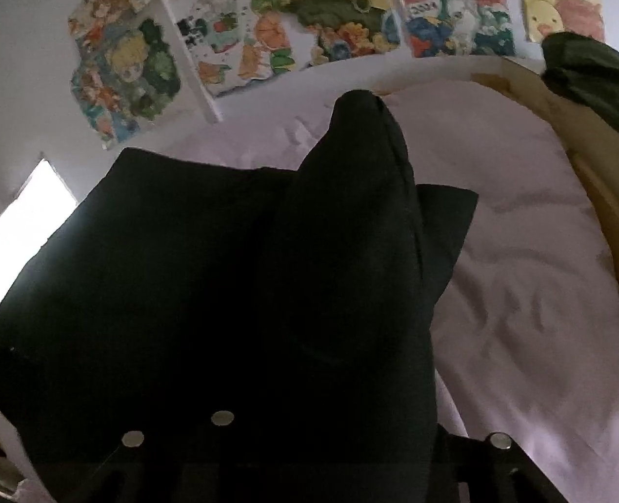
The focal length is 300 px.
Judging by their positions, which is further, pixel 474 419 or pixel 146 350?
pixel 474 419

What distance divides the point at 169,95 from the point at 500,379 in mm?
960

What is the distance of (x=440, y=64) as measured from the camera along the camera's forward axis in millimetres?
551

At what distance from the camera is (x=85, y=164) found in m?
0.987

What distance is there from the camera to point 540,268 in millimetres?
196

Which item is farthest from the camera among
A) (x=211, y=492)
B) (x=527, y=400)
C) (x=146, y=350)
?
(x=527, y=400)

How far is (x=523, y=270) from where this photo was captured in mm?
204

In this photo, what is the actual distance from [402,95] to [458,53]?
20.0cm

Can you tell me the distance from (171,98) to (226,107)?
184 mm

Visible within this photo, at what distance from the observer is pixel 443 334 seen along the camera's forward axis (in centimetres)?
19.9

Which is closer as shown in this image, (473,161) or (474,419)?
(474,419)

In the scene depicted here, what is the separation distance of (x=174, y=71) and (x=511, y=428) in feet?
3.162

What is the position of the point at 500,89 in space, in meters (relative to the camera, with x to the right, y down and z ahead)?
(0.396, -0.358, 0.476)

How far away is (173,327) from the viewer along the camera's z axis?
4.61 inches

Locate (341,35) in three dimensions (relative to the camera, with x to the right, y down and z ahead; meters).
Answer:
(0.068, -0.504, 0.564)

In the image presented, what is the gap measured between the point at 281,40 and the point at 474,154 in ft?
1.787

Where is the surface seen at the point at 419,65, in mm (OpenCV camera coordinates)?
(248, -440, 568)

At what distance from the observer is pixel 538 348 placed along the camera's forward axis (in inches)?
6.11

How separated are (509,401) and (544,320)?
0.070 m

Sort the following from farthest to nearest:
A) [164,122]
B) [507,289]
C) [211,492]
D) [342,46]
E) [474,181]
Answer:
[164,122], [342,46], [474,181], [507,289], [211,492]

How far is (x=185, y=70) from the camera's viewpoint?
67.0 centimetres

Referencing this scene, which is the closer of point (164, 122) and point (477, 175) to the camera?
point (477, 175)

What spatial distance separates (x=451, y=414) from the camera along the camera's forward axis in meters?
0.144
